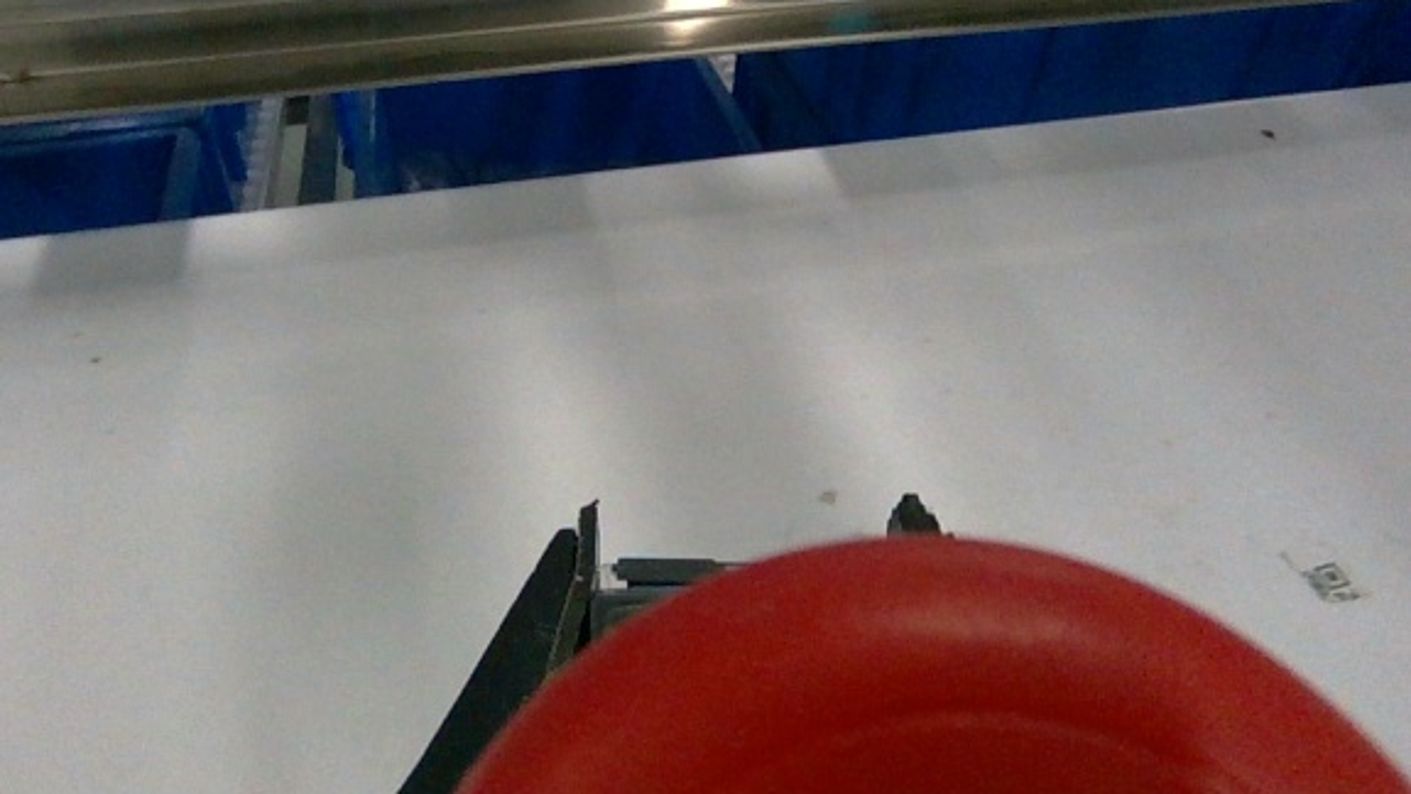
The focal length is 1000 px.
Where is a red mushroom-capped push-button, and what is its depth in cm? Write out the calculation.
Location: (922, 743)
Edges: (508, 724), (1353, 724)
Span in the image = 1353 - 508 = 845 px
True span: about 5.4 cm
Distance = focal length * true span / span in the image = 1000 * 5.4 / 845 = 6.4 cm
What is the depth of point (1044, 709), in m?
0.063
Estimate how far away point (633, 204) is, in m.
0.412
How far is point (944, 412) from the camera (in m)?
0.350
